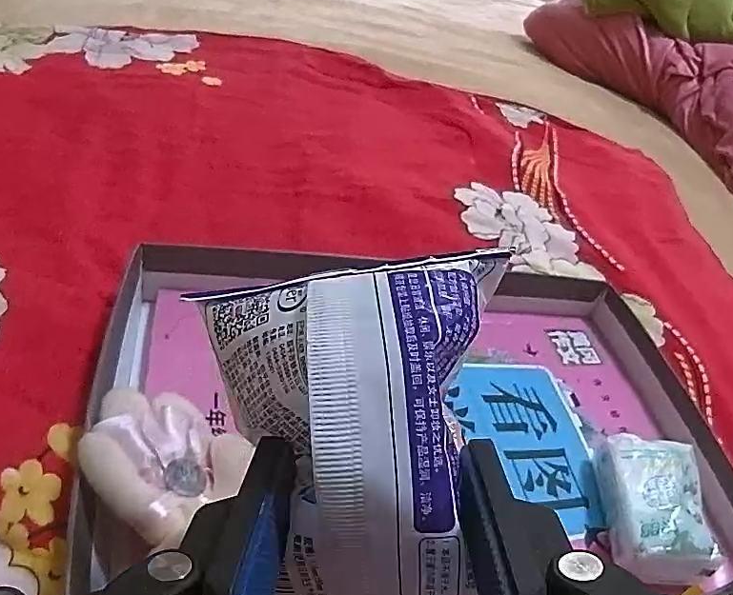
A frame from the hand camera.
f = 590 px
[request] How far from the camera would you say the point at [611, 446] is (centimeters)?
[reply] 26.8 centimeters
[request] Which one's further back, the point at [634, 456] or the point at [317, 445]?
[reply] The point at [634, 456]
[request] How much distance separates the camera from the point at [280, 118] (centimeters)?
[reply] 47.6 centimeters
[request] What's the range from the camera to the point at [378, 49] (centimeters)?
[reply] 72.9 centimeters
